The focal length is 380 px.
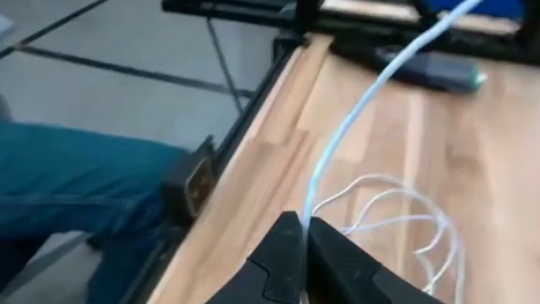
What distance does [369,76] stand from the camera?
0.554 meters

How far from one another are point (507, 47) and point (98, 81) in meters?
1.853

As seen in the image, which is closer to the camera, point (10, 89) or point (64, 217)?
point (64, 217)

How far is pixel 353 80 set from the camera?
545mm

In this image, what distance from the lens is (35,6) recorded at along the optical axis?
8.644 ft

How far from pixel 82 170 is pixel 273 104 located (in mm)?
330

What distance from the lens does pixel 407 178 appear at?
1.299 ft

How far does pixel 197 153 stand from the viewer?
0.344m

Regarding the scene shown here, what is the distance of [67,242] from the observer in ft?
3.499

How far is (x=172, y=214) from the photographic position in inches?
13.03

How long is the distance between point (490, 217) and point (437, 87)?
0.228 m

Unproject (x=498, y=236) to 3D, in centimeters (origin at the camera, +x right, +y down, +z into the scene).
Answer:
(21.1, 7.8, 34.1)

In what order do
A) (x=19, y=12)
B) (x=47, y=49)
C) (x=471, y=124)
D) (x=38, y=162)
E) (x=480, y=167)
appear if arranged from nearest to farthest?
(x=480, y=167)
(x=471, y=124)
(x=38, y=162)
(x=47, y=49)
(x=19, y=12)

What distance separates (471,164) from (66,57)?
2.269 meters

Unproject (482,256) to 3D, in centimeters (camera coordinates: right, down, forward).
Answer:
(18.7, 9.2, 32.6)

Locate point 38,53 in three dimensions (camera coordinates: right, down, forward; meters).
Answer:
(-1.326, -0.562, 2.147)

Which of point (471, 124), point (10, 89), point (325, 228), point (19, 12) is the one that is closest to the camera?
point (325, 228)

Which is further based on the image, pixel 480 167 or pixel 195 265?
pixel 480 167

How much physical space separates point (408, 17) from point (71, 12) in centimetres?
259.0

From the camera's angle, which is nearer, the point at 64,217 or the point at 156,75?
the point at 64,217

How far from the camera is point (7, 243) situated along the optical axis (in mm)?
643

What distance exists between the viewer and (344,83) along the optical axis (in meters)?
0.536

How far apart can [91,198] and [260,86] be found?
321mm
